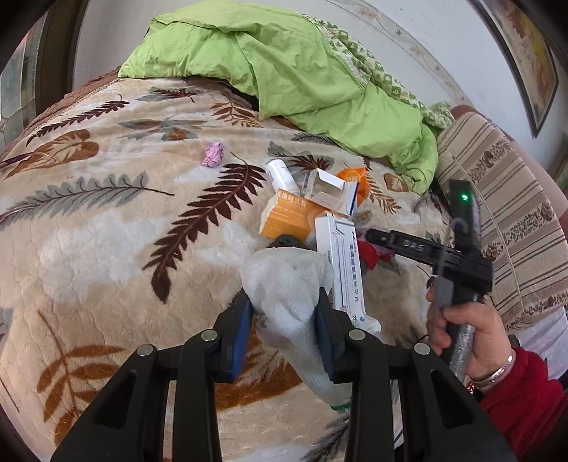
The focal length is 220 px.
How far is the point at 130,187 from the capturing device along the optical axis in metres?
0.19

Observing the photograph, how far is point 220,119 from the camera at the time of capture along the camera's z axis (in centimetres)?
37.8

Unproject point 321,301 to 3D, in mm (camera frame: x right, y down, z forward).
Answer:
(19, 32, 104)

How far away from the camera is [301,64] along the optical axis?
1.342 ft

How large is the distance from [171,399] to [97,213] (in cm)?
18.1

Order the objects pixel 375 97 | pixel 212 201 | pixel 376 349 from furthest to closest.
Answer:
1. pixel 375 97
2. pixel 212 201
3. pixel 376 349

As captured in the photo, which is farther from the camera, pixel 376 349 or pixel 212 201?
pixel 212 201

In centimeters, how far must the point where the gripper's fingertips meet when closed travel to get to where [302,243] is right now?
9.3

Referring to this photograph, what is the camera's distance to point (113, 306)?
121 millimetres

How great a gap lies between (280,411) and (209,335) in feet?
0.35

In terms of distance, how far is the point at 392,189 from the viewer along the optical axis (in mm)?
535

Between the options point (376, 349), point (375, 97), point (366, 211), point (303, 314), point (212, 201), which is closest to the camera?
point (376, 349)

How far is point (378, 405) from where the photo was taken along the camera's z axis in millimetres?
43

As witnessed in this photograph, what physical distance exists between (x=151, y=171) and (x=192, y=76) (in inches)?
16.63

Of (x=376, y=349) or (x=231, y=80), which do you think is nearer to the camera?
(x=376, y=349)

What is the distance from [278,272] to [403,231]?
0.39 meters

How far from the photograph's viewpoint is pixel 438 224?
53.5 centimetres

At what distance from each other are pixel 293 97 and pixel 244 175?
30.6 cm

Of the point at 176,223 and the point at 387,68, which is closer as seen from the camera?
the point at 176,223

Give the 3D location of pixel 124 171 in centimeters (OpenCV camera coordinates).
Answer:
(-19.1, -7.8, 20.3)

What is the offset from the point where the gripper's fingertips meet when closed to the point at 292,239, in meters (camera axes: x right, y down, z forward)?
(0.009, -0.032, 0.070)

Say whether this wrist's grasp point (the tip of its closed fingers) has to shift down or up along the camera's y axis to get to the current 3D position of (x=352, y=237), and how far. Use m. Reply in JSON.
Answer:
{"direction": "up", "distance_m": 0.034}

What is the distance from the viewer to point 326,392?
99 mm

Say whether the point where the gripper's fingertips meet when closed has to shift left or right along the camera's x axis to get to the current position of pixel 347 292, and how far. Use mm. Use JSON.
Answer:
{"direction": "right", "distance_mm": 57}

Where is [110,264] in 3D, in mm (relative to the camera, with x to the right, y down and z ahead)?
(-144, 23, 138)

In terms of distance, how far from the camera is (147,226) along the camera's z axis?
17.8 cm

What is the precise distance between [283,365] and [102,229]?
0.20 meters
